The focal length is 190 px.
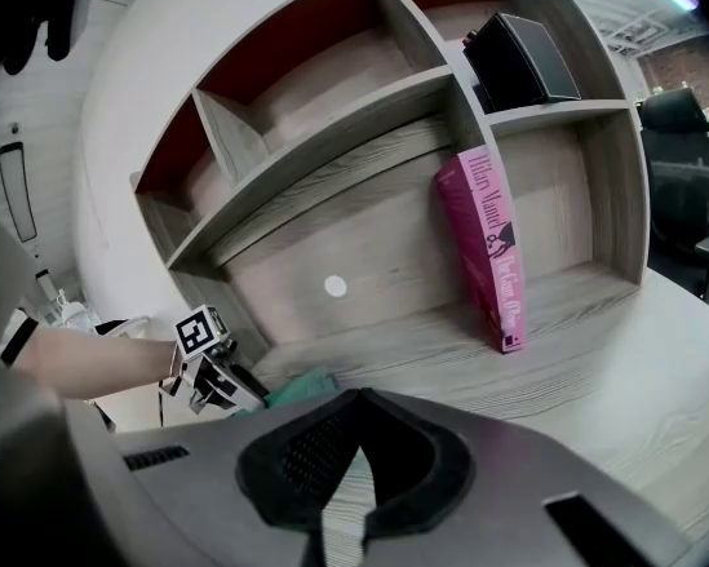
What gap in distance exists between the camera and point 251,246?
428 mm

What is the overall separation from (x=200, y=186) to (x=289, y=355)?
487 mm

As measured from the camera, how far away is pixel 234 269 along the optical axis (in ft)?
1.544

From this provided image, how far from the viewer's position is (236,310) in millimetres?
498

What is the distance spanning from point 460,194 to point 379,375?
271mm

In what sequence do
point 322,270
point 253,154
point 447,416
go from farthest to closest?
point 322,270
point 253,154
point 447,416

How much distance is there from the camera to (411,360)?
0.919 feet

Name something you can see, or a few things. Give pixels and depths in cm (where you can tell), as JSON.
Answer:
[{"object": "pink book", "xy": [484, 244], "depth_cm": 17.1}, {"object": "teal book", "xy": [305, 386]}]

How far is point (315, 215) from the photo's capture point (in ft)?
1.190

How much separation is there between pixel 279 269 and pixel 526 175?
52.2 cm

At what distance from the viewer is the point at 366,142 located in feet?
0.902

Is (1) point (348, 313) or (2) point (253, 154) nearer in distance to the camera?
(2) point (253, 154)

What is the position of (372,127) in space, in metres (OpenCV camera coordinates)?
(0.023, -0.213, 0.226)

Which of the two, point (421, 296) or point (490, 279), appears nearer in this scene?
point (490, 279)

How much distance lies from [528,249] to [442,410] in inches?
14.48

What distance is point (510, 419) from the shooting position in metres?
0.136

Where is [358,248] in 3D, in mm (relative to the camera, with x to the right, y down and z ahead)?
(7, -68, 373)

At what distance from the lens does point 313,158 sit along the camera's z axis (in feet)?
0.840
